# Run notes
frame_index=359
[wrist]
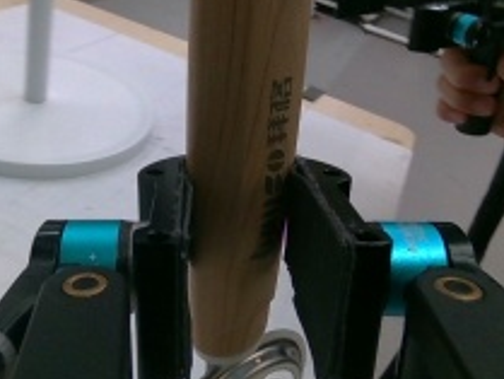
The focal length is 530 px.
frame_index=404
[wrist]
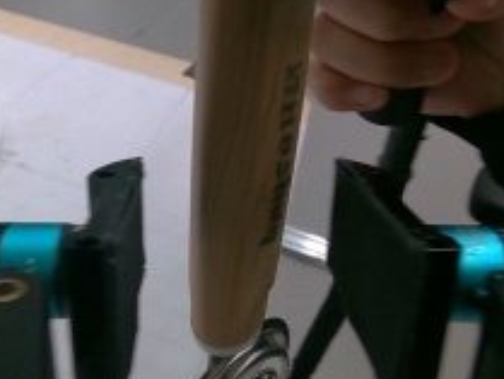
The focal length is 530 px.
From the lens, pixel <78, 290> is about 0.077 m away.
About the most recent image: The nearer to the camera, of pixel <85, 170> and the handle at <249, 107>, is the handle at <249, 107>.
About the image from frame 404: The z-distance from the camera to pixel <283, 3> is 0.103 m.
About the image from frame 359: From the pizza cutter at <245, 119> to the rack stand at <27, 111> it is 0.379 m.
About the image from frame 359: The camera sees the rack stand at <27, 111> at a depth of 0.415 m.
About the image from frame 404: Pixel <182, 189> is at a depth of 0.390 m.
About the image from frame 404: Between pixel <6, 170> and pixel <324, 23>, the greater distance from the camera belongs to pixel <6, 170>.
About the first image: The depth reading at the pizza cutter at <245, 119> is 0.089 m.
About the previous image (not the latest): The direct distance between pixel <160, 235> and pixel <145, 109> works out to 0.414 m.
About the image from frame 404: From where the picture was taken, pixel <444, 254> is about 0.079 m away.
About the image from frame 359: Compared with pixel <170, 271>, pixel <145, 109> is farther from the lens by 0.398 m.
